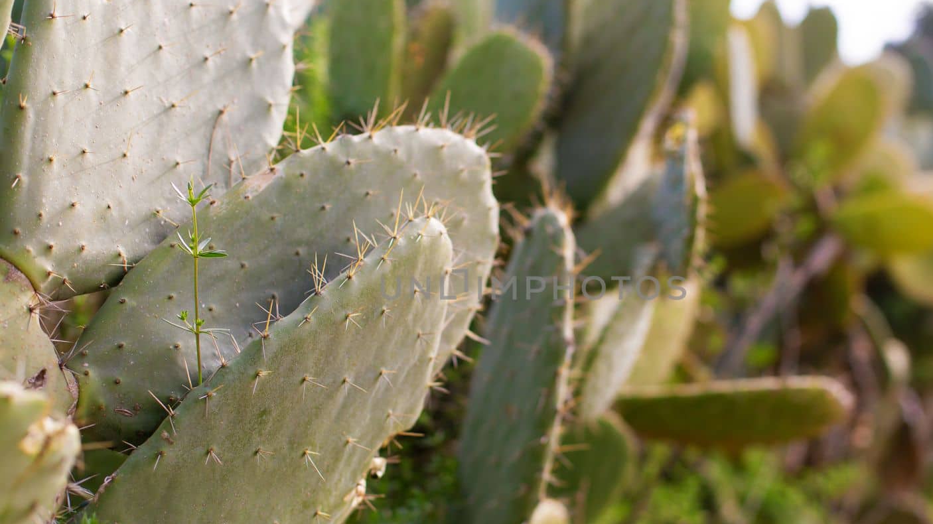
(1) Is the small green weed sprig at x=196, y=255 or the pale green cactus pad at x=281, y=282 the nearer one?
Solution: The small green weed sprig.
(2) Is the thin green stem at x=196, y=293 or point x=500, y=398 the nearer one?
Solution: The thin green stem at x=196, y=293.
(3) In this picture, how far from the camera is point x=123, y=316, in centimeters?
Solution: Approximately 69.4 centimeters.
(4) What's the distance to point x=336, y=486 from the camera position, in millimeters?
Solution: Approximately 705 millimeters.
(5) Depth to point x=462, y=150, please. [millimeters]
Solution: Approximately 792 millimeters.
